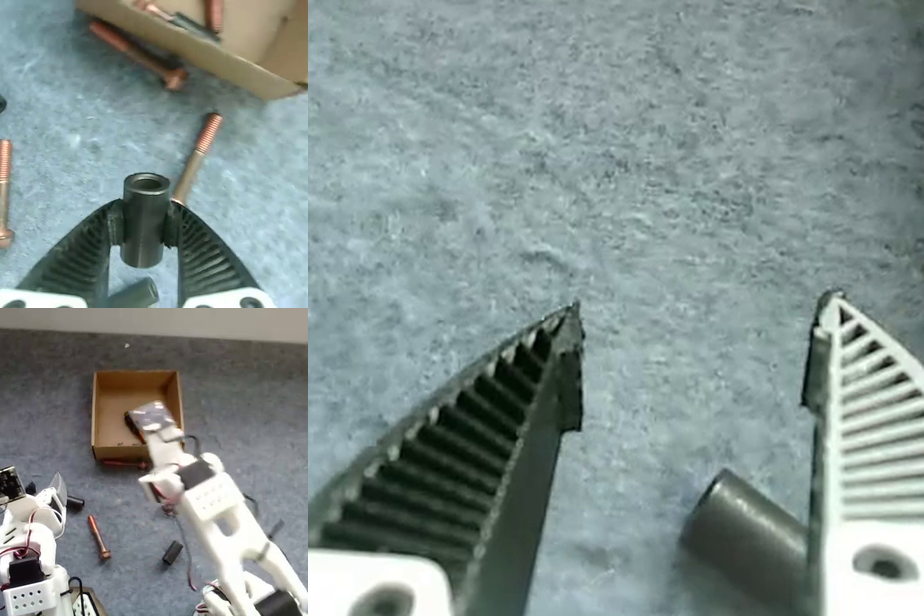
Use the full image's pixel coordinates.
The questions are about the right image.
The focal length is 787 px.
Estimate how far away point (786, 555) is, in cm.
15.6
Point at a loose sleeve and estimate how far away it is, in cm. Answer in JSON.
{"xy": [741, 532], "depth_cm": 15.7}
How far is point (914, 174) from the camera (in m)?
0.227
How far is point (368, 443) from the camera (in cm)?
17.3
